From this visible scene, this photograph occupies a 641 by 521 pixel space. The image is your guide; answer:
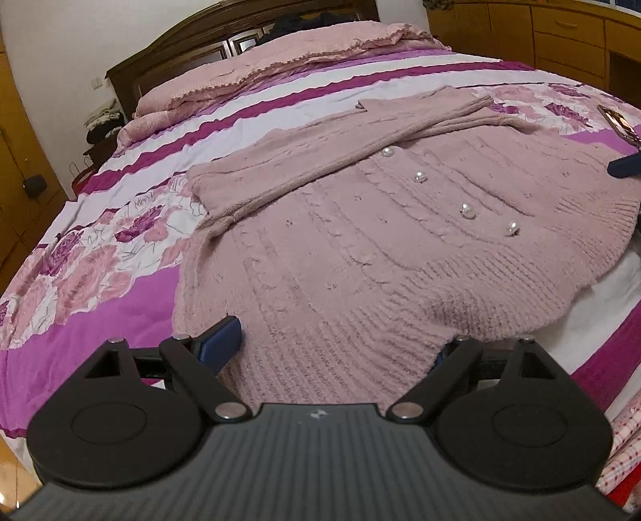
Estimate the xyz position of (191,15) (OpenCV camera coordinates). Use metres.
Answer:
(-0.931, -1.703, 1.511)

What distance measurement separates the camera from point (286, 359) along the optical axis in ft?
0.444

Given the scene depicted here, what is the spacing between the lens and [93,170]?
1.661 m

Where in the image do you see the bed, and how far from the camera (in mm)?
(119, 320), 220 mm

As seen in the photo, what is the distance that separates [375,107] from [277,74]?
852 millimetres

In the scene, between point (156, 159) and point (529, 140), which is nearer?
point (529, 140)

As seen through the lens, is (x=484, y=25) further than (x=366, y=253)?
Yes

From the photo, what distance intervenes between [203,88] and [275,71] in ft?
1.021

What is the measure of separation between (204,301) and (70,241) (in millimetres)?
456

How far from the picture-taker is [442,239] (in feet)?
0.658

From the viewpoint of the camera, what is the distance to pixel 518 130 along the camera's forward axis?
0.314 m

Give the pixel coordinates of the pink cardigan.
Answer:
[360, 249]

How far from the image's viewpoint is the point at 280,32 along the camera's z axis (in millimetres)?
1575

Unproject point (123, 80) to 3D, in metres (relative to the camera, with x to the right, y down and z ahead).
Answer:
(-1.479, -1.284, 1.625)

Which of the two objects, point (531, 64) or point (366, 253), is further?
point (531, 64)

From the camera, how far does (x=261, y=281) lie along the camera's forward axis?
0.198 m

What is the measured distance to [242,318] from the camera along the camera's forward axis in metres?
0.162

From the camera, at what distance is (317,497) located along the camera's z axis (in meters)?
0.037

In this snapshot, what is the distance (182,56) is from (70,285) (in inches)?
82.48
